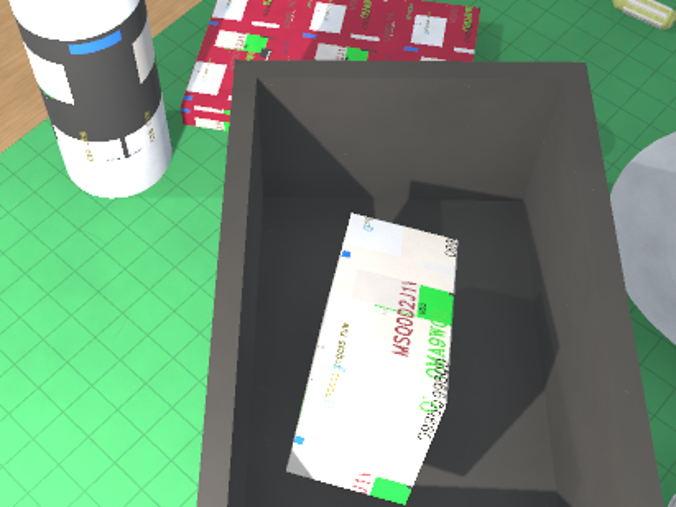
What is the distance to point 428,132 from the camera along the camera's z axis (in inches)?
23.12

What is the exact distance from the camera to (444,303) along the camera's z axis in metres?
0.495

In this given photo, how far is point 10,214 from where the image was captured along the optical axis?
2.073 feet

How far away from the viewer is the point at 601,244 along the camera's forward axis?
1.610ft

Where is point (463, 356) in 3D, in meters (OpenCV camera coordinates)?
(0.075, 0.062, 0.585)

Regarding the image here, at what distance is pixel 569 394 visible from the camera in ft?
1.707

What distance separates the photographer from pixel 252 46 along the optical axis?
0.694 meters

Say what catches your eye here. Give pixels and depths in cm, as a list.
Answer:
- screwdriver (625, 0): 73.7 cm
- box (379, 361): 44.9 cm

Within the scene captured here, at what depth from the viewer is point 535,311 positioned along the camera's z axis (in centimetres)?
60.3

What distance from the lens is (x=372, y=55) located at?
2.273 ft
